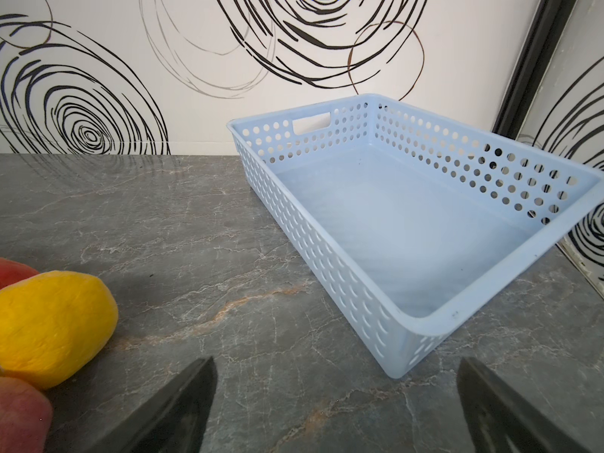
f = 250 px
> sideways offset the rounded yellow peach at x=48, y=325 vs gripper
left 172 mm
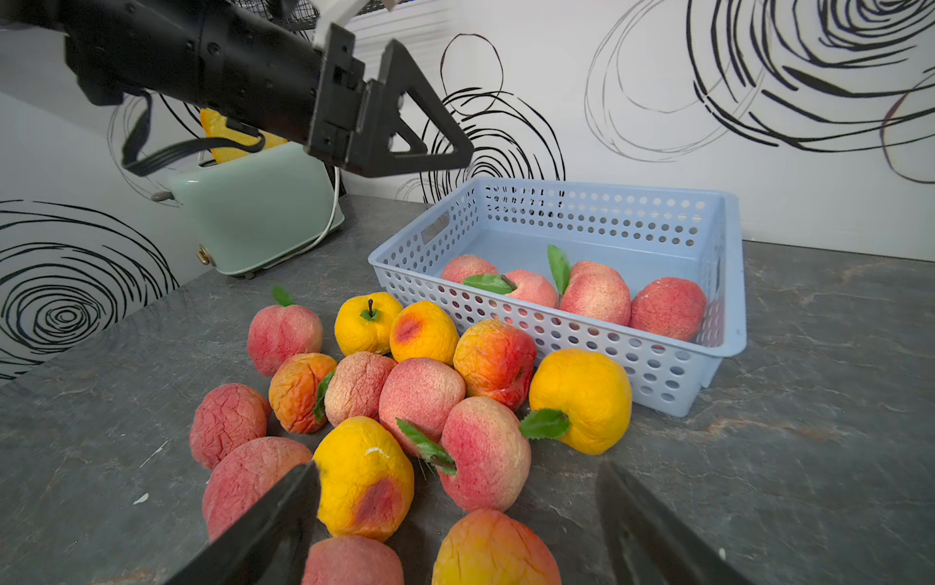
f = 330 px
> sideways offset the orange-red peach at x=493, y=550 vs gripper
right 17 mm
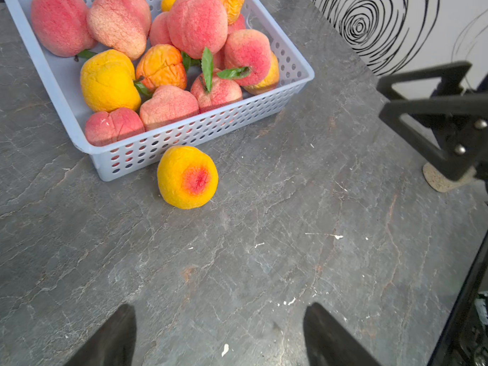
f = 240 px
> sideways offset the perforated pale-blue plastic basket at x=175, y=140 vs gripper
left 52 mm
